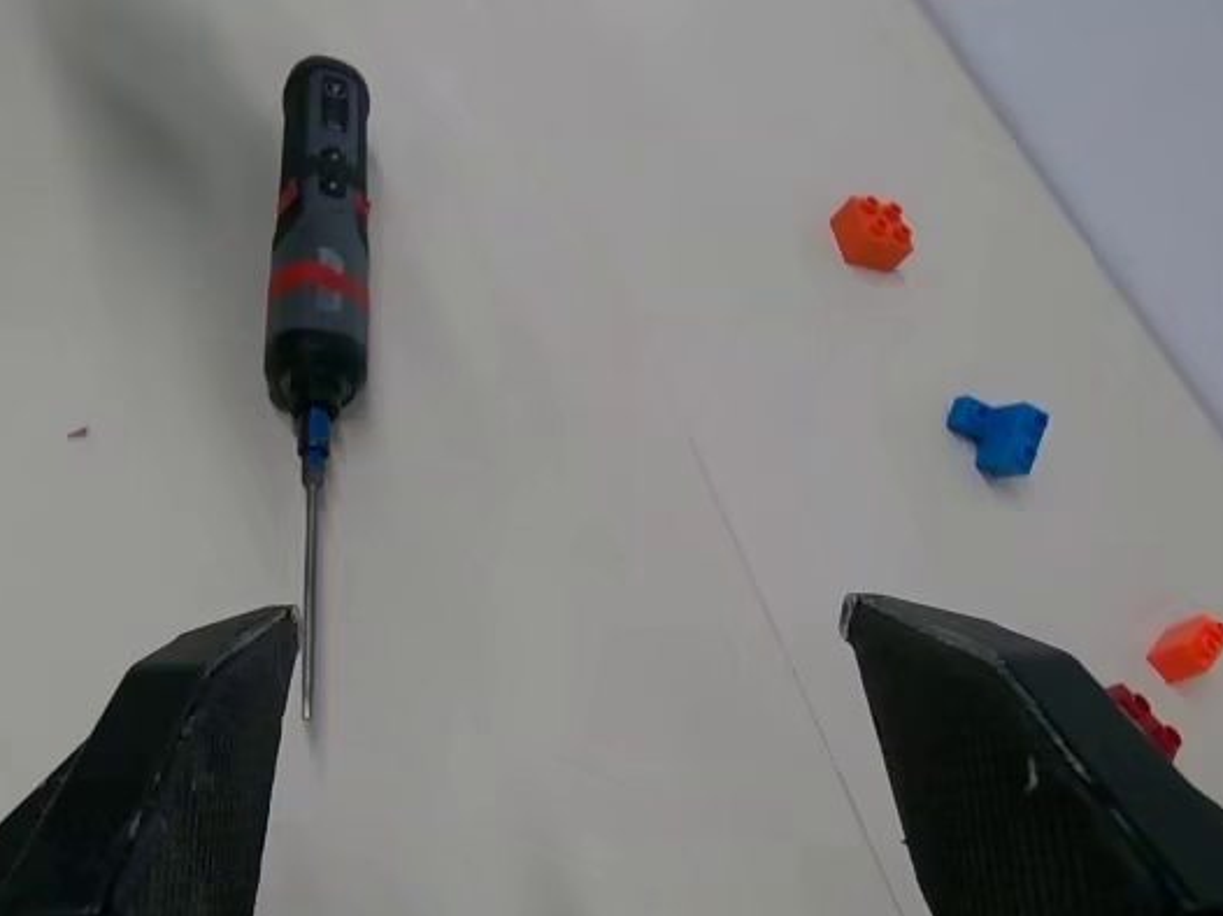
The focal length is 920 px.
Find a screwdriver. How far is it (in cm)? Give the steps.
Position in the image: (322, 222)
Edges: (268, 388), (363, 388)
Size in the image = 363 - 268 = 95 px
Actual size: about 3.1 cm
Depth = focal length * actual size / size in the image = 920 * 3.1 / 95 = 30.0 cm
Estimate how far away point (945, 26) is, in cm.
63.6
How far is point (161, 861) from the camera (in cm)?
6.5
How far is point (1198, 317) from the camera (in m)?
0.539
